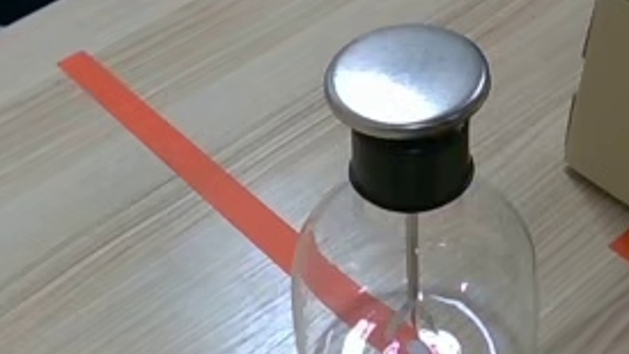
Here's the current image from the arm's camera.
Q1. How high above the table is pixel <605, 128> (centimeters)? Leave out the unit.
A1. 3.7

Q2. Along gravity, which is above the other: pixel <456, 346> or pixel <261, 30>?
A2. pixel <456, 346>

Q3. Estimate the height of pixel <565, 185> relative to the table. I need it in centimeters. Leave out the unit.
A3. 0.0

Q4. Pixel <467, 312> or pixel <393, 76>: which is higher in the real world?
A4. pixel <393, 76>

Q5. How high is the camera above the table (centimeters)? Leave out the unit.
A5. 32.9

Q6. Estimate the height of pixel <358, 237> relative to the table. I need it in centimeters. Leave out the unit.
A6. 9.3

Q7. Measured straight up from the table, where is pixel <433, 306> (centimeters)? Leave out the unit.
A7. 7.3

